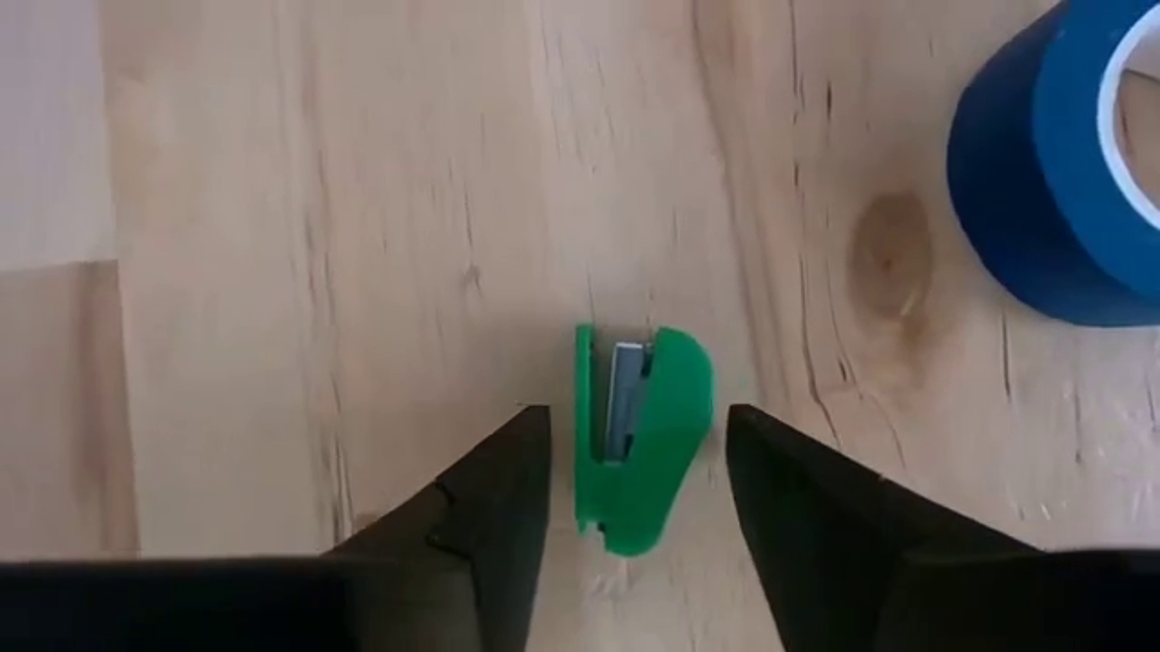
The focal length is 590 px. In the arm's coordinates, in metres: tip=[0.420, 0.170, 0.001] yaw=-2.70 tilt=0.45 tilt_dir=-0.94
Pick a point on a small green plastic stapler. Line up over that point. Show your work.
Small green plastic stapler: pixel (644, 435)
Where the gripper would land: (648, 427)
Error right in the image ~ 0.000 m
Error up in the image ~ -0.001 m
Image right, in the arm's axes = (cos(yaw), sin(yaw)) = (cos(-2.70), sin(-2.70)) = (-0.904, -0.427)
Image up, in the arm's axes = (-sin(yaw), cos(yaw)) = (0.427, -0.904)
Move = error right * image right + error up * image up = 0.000 * (-0.904, -0.427) + (-0.001) * (0.427, -0.904) = (0.000, 0.001) m
Goal = tip + move = (0.420, 0.170) + (0.000, 0.001) = (0.420, 0.171) m
Length of the move = sqrt(0.000**2 + 0.001**2) = 0.001 m
Lined up before the move (within 0.02 m)? 0.001 < 0.02, so yes
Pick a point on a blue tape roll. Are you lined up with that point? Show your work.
Blue tape roll: pixel (1070, 165)
Where the gripper would land: (648, 427)
Error right in the image ~ 0.067 m
Error up in the image ~ 0.043 m
Image right, in the arm's axes = (cos(yaw), sin(yaw)) = (cos(-2.70), sin(-2.70)) = (-0.904, -0.427)
Image up, in the arm's axes = (-sin(yaw), cos(yaw)) = (0.427, -0.904)
Move = error right * image right + error up * image up = 0.067 * (-0.904, -0.427) + 0.043 * (0.427, -0.904) = (-0.042, -0.067) m
Goal = tip + move = (0.420, 0.170) + (-0.042, -0.067) = (0.378, 0.103) m
Length of the move = sqrt((-0.042)**2 + (-0.067)**2) = 0.079 m
Lined up (within 0.02 m)? 0.079 >= 0.02, so no
